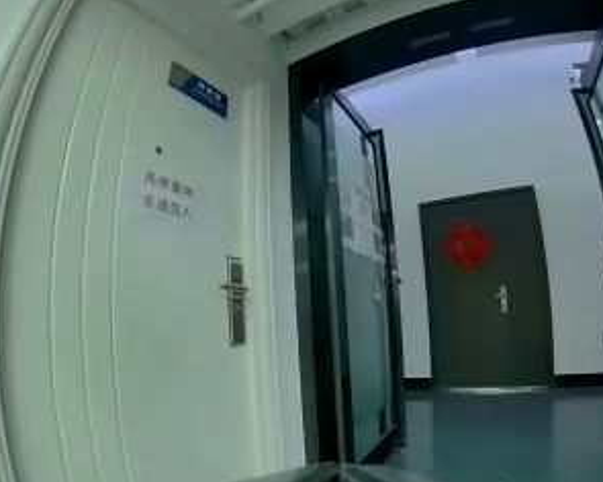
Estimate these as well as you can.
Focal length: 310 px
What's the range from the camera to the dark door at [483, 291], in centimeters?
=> about 315.3 cm
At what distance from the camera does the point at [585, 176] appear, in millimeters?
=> about 2795 mm
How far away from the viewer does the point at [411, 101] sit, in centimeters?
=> about 412.4 cm
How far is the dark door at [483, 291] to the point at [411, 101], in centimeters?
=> about 277.0 cm
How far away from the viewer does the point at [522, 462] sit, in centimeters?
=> about 120.8 cm
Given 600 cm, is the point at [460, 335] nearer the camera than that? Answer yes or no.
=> yes
